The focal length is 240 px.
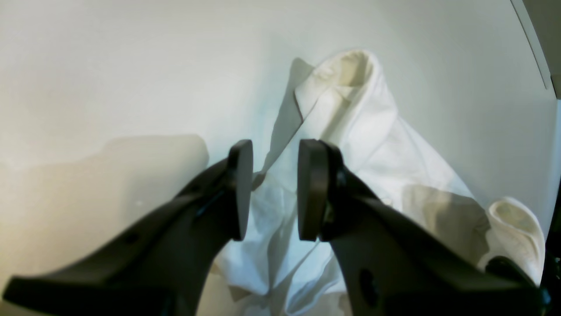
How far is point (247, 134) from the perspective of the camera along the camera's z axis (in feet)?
0.651

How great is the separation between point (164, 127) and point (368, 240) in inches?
6.18

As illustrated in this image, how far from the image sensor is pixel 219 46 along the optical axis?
18.4 cm

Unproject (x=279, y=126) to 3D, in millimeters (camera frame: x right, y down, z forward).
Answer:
(-5, -30, 210)

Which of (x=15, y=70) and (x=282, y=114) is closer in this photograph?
(x=15, y=70)

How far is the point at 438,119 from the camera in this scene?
30.6cm

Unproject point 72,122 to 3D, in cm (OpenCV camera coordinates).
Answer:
(-13.4, -2.4, 14.9)

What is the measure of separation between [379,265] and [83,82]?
192mm

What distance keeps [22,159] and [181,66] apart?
0.366 feet

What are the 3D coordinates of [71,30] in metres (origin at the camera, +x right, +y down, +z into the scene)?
(-0.132, -0.081, 0.145)

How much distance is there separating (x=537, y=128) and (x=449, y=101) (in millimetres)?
282

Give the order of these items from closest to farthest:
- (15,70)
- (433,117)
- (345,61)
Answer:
(15,70) → (345,61) → (433,117)

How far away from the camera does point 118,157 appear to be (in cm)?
16.0

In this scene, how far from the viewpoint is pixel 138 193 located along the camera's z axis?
0.547 feet

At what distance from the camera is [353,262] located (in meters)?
0.081

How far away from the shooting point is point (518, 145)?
40.8 cm

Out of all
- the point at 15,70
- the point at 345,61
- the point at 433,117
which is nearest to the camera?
the point at 15,70

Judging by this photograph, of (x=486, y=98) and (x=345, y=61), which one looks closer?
(x=345, y=61)

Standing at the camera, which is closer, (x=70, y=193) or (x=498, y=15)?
(x=70, y=193)

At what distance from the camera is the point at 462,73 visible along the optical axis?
32.3 centimetres

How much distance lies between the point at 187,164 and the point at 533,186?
0.610 metres

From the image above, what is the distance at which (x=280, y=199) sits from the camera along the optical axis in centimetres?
20.5

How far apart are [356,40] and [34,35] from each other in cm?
24.8
